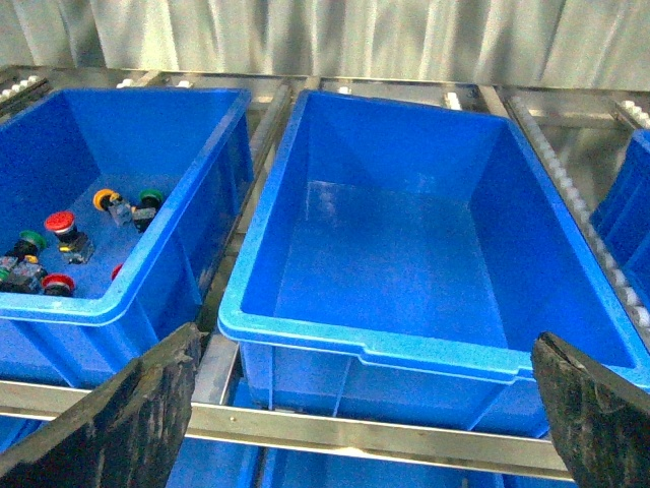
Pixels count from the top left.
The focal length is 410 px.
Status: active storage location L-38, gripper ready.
> How far from the camera would you say the surface at 160,433 is? Answer in a sentence.
The distance between the lens and the surface at 160,433 is 3 inches.
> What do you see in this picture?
Blue plastic bins sit on a metal rack in front of a pale curtain; the middle one is empty, and the left one holds small parts with red, green and yellow tops.
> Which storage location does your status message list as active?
The active storage location is L-38.
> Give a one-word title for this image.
Bins
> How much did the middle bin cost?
Can't tell from a photo.
